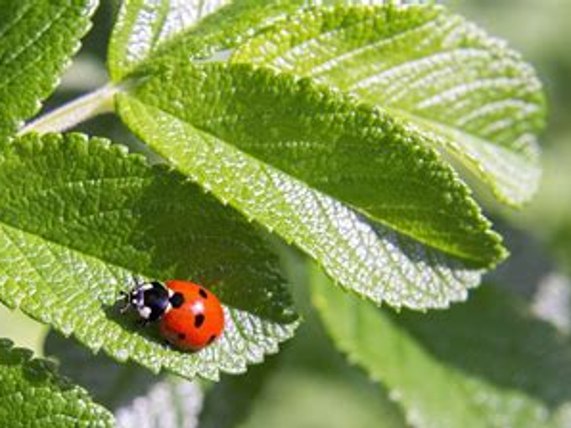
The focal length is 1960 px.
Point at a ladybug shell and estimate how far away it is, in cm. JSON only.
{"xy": [192, 317], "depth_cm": 14.2}
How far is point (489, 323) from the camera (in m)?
0.182
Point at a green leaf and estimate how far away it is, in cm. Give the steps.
Position in the image: (320, 179)
Edges: (144, 83), (493, 263)
Span in the image = sqrt((493 - 144)**2 + (263 - 83)**2) = 393 px
Actual span ~ 2.9 cm
Depth = focal length * actual span / span in the image = 1960 * 2.9 / 393 = 14.5 cm
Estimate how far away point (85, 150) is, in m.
0.144
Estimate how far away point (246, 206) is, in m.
0.141
